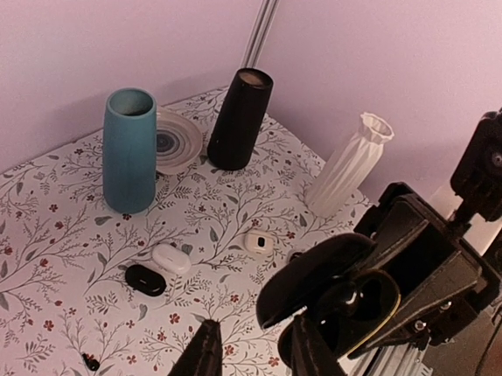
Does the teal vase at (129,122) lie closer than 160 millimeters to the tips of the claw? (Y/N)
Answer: N
